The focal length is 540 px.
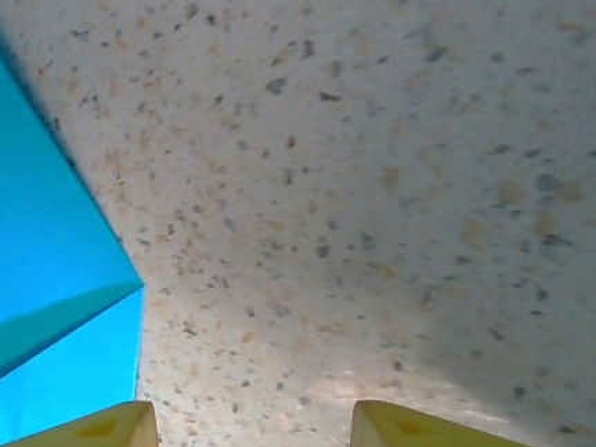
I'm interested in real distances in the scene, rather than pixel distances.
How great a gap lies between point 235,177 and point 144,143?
28 millimetres

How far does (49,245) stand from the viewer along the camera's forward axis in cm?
15.0

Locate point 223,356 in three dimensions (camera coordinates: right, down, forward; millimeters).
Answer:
(-19, 33, 133)

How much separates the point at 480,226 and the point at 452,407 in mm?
36

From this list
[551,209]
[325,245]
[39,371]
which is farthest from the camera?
[39,371]

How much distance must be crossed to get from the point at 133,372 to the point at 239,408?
1.43 inches

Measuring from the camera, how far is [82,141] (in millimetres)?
142

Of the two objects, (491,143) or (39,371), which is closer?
(491,143)

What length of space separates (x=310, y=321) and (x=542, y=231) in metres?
0.049

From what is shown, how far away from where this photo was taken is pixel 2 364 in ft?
0.540

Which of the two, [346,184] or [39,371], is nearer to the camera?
[346,184]

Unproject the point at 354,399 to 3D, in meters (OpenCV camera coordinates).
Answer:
(0.012, 0.037, 0.117)

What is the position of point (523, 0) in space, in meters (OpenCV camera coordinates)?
(0.034, -0.034, 0.087)

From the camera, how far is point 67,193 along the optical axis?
145 mm

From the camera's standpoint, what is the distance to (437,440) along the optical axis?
0.076 meters

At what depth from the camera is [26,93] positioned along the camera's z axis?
5.87 inches

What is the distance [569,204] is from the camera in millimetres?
90

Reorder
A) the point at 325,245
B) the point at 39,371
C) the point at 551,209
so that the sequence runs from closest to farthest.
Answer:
1. the point at 551,209
2. the point at 325,245
3. the point at 39,371

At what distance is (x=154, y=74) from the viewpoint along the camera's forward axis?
12.5 centimetres

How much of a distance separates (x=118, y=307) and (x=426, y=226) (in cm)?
8.8

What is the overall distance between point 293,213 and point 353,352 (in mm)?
31

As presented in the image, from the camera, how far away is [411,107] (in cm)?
9.8
